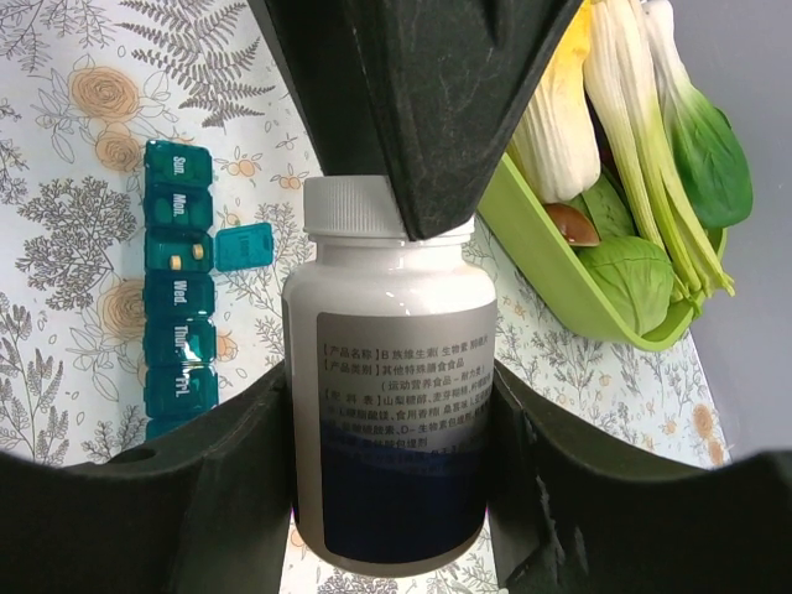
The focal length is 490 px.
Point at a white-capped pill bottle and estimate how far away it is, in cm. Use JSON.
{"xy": [389, 318], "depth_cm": 9.3}
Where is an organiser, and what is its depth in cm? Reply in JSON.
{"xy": [182, 254], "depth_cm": 30.1}
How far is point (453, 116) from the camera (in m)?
0.085
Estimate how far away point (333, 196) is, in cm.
9.6
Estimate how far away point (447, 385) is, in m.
0.100
